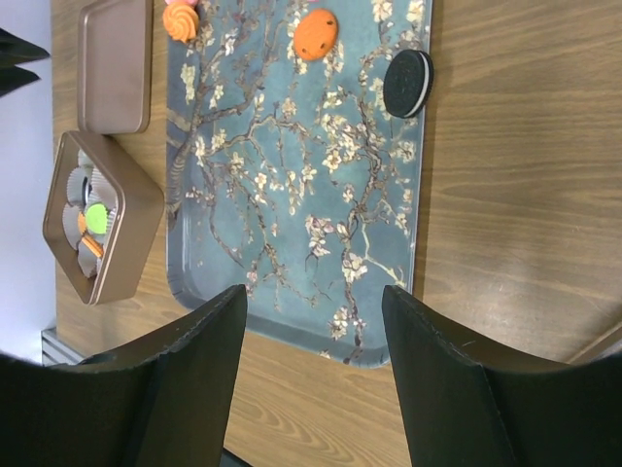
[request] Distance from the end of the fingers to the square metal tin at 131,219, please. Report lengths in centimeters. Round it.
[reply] Approximately 38 centimetres.
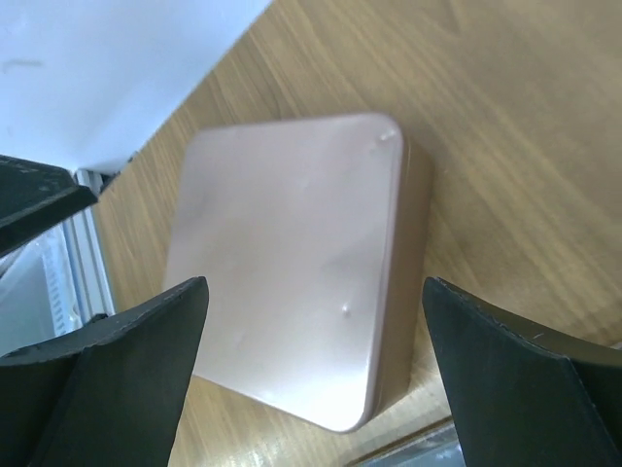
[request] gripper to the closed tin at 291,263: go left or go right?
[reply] Left.
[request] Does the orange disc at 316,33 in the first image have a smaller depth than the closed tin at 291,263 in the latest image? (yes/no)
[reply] No.
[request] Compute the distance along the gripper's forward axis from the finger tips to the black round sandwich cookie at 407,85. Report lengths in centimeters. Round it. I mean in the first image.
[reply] Approximately 16 centimetres.
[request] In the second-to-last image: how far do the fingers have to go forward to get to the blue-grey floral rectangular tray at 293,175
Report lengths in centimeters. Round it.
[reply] Approximately 18 centimetres.
